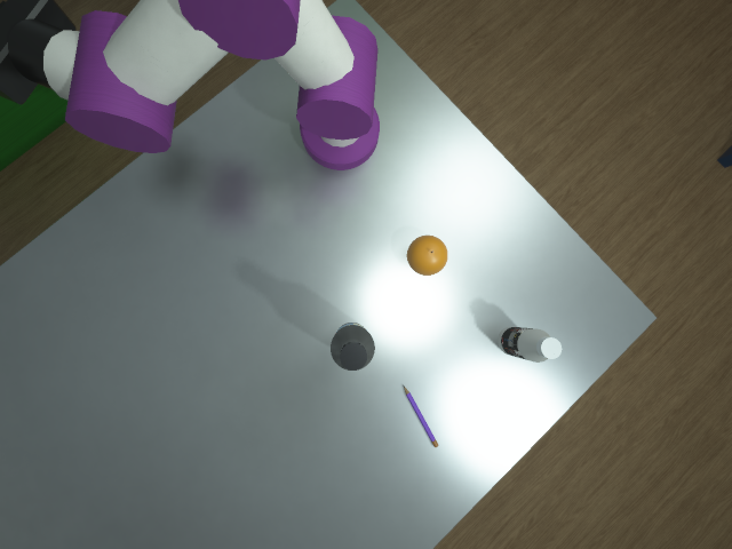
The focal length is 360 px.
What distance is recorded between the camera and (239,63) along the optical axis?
53.90 inches

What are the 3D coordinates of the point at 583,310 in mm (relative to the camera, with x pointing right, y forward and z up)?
(390, 648, -64)

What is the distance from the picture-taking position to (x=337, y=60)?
438mm

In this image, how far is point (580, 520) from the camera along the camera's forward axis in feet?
4.131

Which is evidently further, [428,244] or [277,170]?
[277,170]

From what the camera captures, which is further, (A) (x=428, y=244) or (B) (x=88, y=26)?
(A) (x=428, y=244)

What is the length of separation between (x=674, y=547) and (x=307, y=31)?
6.172 ft

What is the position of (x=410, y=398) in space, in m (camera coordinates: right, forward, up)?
(0.074, 0.611, -0.209)

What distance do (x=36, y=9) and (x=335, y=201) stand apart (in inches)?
17.38

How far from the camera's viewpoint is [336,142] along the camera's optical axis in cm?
60.6

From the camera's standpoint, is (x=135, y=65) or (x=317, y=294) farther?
(x=317, y=294)

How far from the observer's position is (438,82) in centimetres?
139.8

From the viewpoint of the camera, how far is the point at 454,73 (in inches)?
55.29

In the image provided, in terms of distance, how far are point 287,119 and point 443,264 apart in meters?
0.384

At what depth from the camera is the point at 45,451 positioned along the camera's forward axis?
1.918 feet

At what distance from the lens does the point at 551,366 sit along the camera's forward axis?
25.01 inches

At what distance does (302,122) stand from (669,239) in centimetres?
151.6

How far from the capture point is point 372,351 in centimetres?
47.7

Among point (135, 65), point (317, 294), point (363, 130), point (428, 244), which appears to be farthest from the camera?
point (317, 294)

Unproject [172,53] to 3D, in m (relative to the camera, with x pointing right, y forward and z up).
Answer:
(-0.199, 0.371, 0.227)

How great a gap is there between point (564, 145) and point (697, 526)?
56.94 inches

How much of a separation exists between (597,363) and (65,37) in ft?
2.925

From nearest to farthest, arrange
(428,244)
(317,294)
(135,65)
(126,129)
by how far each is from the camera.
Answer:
(135,65) → (126,129) → (428,244) → (317,294)
